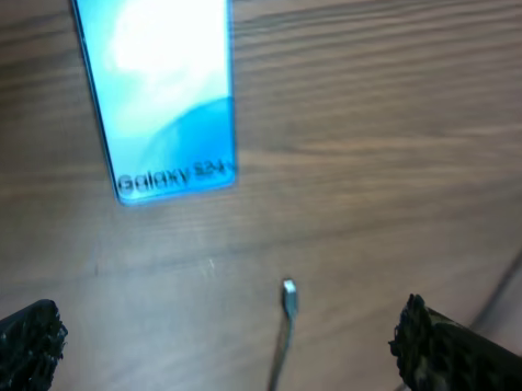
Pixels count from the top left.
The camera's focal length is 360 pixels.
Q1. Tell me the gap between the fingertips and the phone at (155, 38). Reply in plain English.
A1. roughly 5.7 inches

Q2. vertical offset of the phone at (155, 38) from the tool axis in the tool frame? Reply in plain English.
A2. It's 2.5 inches up in the gripper's frame.

